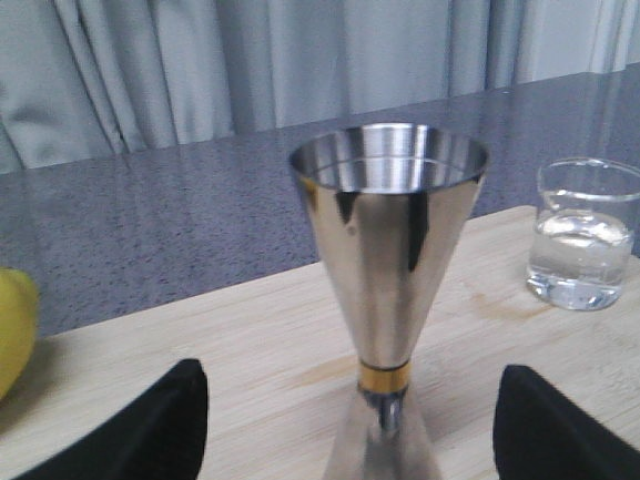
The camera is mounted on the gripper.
Question: If you extend the line from the lemon at (18, 290) through the jigger at (388, 230) beyond the jigger at (388, 230), does it keep heading right or left horizontally?
(1) left
(2) right
Answer: 2

Question: Would shifting the lemon at (18, 290) to the left, in the camera's view, reduce its clearance from the jigger at (388, 230)?
(1) yes
(2) no
Answer: 2

Question: If a torch held at the camera lights two identical objects, which ends up lit more strongly, the lemon at (18, 290) or the jigger at (388, 230)?
(1) the lemon
(2) the jigger
Answer: 2

Question: If the lemon at (18, 290) is ranked as more distant from the camera than the jigger at (388, 230), is that ranking wrong or correct?
(1) correct
(2) wrong
Answer: 1

